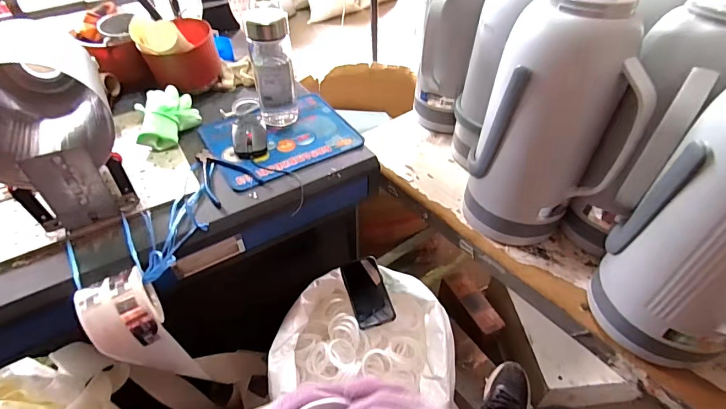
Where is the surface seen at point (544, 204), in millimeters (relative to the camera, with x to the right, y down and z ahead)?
(277, 0, 583)

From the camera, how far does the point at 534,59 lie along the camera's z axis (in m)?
0.456

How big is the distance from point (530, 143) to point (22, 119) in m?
0.781

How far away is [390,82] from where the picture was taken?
58.68 inches

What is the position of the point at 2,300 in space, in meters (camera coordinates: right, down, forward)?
(-0.465, 0.123, 0.494)

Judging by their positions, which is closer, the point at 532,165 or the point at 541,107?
the point at 541,107

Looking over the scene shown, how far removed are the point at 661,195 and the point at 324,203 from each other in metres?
0.478

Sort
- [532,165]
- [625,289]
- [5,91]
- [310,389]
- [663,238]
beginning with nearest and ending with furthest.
[310,389], [663,238], [625,289], [532,165], [5,91]

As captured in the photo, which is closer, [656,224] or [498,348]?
[656,224]

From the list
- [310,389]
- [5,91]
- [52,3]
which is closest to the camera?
[310,389]

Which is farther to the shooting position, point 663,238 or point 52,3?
point 52,3

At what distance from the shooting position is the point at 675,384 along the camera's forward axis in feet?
1.564

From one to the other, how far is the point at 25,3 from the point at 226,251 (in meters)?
1.658

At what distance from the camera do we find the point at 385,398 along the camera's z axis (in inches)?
11.11

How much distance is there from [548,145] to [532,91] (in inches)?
3.31

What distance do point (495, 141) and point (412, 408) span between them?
1.284 feet

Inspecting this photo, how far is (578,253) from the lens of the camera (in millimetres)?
628

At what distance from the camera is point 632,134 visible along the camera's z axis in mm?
453

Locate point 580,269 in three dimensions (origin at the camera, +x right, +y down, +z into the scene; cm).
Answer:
(34.1, 10.2, 60.1)

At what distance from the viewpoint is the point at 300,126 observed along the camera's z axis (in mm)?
751

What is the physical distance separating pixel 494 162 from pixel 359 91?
3.338 feet

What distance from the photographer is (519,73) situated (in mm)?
471

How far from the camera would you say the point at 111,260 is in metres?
0.536
